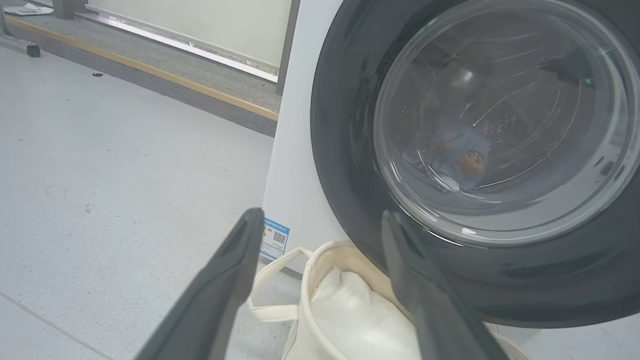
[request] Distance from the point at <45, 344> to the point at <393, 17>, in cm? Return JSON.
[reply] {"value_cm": 77.8}
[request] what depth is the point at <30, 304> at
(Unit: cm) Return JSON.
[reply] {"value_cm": 56.3}
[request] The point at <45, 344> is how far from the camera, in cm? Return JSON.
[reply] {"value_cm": 50.9}
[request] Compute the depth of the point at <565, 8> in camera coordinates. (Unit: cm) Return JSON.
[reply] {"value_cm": 33.6}
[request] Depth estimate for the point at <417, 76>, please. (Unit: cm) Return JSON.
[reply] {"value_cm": 45.6}
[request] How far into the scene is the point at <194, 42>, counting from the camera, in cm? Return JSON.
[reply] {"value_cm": 149.9}
